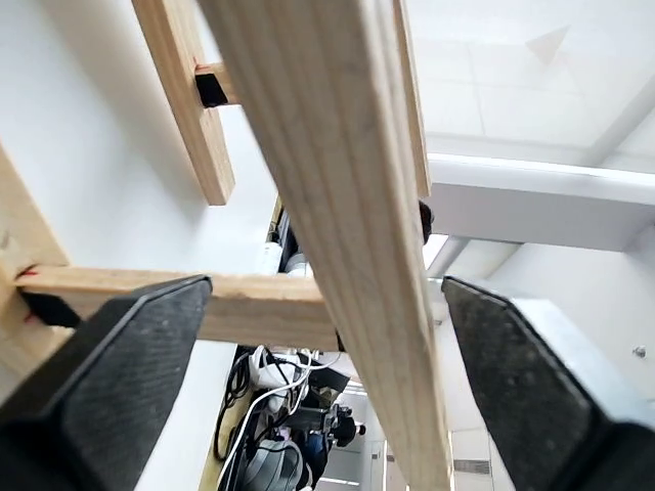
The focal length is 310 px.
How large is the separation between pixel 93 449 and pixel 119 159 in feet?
0.59

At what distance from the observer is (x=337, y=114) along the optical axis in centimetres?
4.5

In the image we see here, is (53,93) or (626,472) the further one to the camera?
(53,93)

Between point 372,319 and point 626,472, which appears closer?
point 626,472

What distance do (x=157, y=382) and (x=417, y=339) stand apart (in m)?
0.06

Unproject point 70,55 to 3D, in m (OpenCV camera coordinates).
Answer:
(-0.123, -0.100, 0.146)

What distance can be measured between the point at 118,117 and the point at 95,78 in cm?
2.2

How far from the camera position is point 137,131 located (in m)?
0.20

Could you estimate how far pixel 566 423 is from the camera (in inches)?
2.09

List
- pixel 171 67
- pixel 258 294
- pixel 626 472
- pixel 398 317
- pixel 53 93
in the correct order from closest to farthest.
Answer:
1. pixel 626 472
2. pixel 398 317
3. pixel 258 294
4. pixel 53 93
5. pixel 171 67

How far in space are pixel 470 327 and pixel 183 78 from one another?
0.21 meters

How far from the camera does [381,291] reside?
6.8 cm

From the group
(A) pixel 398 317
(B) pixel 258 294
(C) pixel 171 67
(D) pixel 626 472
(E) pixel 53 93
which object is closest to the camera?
(D) pixel 626 472

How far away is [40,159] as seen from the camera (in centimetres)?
13.9

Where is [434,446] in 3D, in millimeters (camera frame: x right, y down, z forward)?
(39, 66, 113)

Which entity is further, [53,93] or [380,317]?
[53,93]

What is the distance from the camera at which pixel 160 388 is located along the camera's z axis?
7.3cm

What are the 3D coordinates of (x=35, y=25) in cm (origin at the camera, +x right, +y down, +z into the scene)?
(-13.2, -10.8, 13.5)

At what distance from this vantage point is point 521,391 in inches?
2.52

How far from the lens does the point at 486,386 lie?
7.7 cm

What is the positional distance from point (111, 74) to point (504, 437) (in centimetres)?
23.7

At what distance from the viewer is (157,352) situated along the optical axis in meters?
0.07

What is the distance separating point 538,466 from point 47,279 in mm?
171
